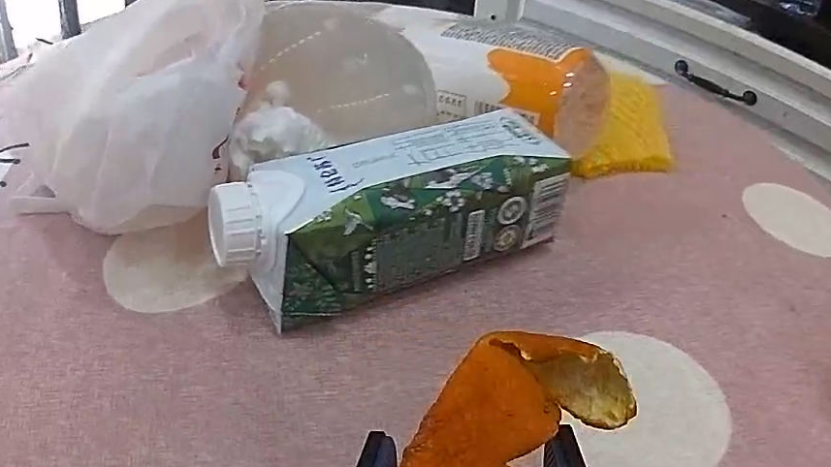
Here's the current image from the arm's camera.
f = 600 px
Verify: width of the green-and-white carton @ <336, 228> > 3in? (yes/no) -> no
